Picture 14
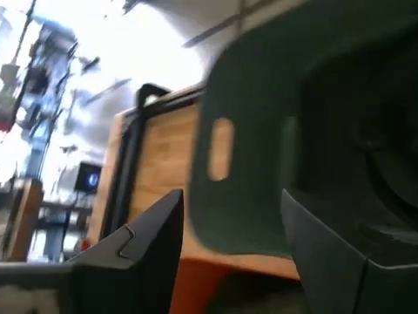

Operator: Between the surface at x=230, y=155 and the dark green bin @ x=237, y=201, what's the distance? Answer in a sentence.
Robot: I get 4.5cm.
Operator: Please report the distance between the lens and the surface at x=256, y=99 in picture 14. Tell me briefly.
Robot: Maybe 29.1cm.
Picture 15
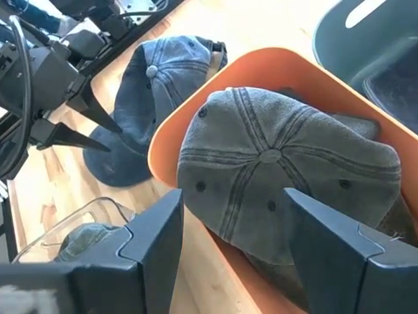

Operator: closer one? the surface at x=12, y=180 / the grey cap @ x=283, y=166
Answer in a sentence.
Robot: I'd say the grey cap @ x=283, y=166.
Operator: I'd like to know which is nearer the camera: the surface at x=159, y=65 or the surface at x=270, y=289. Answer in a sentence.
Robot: The surface at x=270, y=289 is closest.
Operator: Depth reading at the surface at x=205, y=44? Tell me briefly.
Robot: Estimated at 41.6cm.
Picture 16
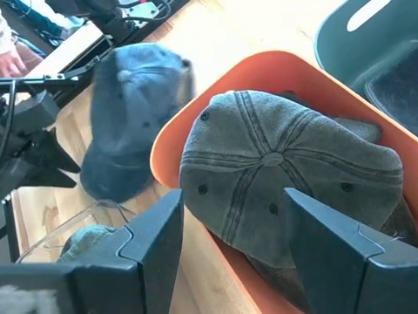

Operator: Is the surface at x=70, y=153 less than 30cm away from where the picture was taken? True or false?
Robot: False.
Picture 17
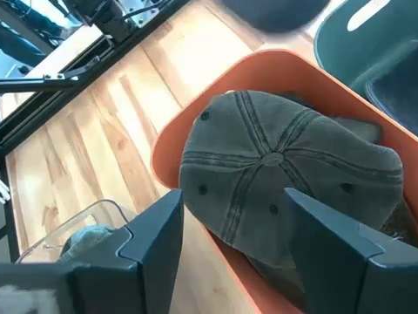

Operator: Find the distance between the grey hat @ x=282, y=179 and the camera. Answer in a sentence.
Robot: The camera is 22.5cm from the grey hat @ x=282, y=179.
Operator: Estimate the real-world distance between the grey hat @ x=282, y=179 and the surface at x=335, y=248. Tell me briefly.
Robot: approx 15.6cm
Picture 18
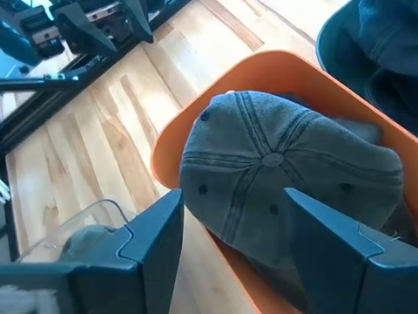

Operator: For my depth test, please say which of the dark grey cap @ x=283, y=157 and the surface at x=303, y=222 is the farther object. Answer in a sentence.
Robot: The dark grey cap @ x=283, y=157 is the more distant one.
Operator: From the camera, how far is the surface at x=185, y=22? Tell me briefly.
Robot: Roughly 53.4cm from the viewpoint.
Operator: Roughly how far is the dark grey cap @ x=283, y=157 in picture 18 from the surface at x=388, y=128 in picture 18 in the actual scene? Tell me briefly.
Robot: Just about 8.7cm.
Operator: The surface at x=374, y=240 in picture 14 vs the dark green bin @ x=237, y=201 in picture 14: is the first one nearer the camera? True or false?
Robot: True.
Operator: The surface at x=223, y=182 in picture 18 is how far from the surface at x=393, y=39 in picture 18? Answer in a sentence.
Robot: They're about 19.0cm apart.
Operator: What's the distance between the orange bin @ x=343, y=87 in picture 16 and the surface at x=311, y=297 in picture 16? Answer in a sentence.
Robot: It's about 19.6cm.
